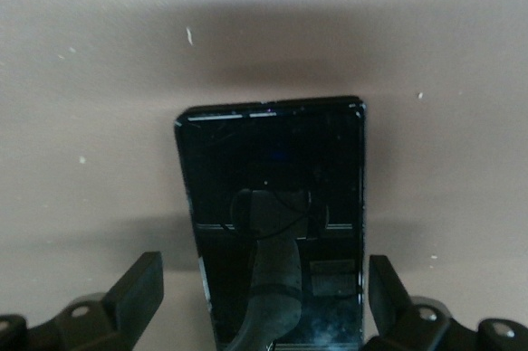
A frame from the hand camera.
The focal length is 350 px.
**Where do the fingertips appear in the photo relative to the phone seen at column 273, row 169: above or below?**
below

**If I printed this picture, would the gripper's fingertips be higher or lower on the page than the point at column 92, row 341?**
higher

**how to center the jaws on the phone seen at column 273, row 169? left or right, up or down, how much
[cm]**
right: 0.4 centimetres, then up: 5.1 centimetres

